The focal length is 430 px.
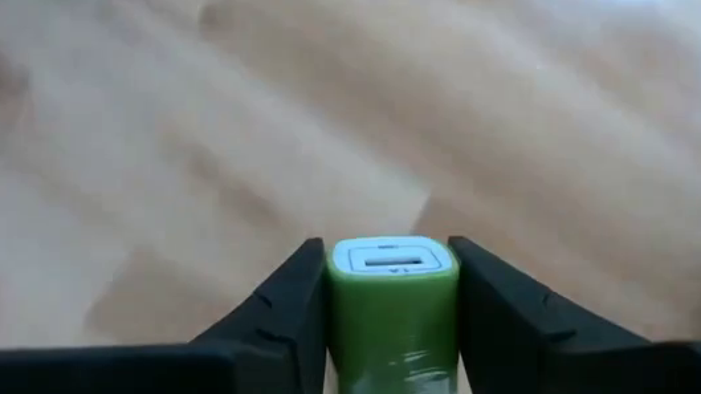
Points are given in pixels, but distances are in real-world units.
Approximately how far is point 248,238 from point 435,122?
0.110 metres

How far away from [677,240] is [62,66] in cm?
32.8

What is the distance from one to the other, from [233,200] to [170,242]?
1.34 inches

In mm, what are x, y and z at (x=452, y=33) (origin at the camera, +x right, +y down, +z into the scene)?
(56, -89, 230)

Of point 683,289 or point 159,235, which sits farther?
point 683,289

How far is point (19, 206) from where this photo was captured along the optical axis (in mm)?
193

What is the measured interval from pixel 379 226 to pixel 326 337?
12.2 cm

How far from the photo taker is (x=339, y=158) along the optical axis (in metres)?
0.213

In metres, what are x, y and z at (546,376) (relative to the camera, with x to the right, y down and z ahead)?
(0.028, 0.025, 0.061)

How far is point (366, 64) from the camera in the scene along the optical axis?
22.2 centimetres

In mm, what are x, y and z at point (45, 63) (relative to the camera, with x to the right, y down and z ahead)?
(-147, -64, 203)

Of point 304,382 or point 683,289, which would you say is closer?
point 304,382

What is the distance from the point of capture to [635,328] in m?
0.218

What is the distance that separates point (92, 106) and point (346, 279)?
0.181 metres

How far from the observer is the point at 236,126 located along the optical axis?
0.209m

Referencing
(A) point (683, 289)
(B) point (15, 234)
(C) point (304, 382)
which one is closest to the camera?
(C) point (304, 382)

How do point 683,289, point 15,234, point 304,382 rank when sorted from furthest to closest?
point 683,289
point 15,234
point 304,382

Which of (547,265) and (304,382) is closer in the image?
(304,382)

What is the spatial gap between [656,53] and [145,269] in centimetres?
30.1

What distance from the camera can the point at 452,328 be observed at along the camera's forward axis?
0.088 meters

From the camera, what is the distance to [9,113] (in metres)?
0.198

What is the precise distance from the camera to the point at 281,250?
204 millimetres

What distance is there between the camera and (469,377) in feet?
0.294
